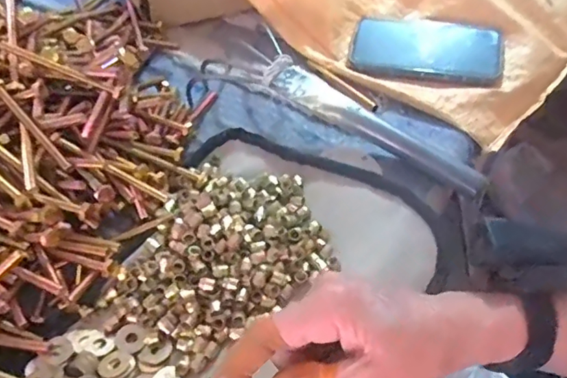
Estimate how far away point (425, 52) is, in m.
0.532
